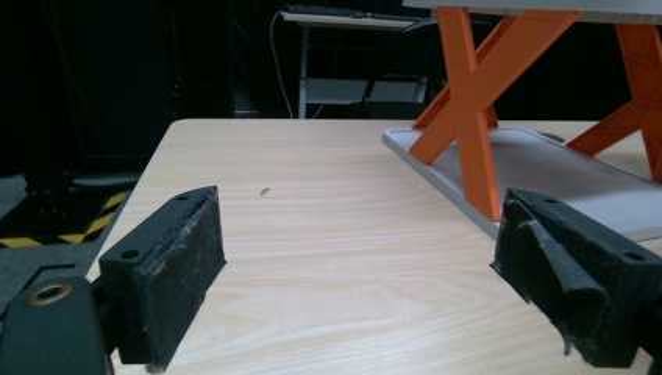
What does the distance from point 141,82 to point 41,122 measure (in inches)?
16.72

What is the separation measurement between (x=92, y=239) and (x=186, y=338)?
132.4 cm

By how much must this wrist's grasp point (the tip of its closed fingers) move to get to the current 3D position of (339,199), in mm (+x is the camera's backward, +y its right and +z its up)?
(-192, -2, -3)

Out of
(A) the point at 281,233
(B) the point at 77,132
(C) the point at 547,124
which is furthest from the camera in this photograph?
(B) the point at 77,132

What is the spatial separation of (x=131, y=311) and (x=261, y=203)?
0.742 feet

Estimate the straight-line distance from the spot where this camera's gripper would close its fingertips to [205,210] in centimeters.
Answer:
5.0

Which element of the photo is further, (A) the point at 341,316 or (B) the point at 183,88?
(B) the point at 183,88

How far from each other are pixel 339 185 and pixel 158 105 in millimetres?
1503

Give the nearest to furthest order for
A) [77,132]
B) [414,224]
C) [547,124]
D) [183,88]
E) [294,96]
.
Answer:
[414,224] < [547,124] < [77,132] < [183,88] < [294,96]

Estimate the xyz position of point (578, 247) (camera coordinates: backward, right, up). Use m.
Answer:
(-0.070, 0.052, -0.013)

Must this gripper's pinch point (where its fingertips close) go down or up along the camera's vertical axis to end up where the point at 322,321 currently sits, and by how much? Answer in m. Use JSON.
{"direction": "down", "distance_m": 0.065}

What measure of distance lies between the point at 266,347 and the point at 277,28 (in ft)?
6.755

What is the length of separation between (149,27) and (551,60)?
64.90 inches

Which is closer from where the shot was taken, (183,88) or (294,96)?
(183,88)

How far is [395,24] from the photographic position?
5.538 ft

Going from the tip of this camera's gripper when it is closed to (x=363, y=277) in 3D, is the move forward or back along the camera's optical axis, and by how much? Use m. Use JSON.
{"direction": "forward", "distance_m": 0.104}

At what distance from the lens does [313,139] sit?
1.431ft

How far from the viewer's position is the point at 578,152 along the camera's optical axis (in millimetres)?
430

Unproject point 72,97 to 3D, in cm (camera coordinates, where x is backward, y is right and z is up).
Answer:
(-137.3, -105.6, 36.8)

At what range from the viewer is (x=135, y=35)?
4.570 feet

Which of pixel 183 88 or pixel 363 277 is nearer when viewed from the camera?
pixel 363 277

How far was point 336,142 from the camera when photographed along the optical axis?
43.0 cm

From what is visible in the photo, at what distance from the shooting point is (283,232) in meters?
0.255

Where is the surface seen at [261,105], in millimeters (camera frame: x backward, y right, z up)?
(-2240, -460, 543)

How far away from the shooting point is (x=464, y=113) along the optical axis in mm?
290

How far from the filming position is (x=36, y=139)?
3.881 ft

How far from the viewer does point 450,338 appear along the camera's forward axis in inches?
7.13
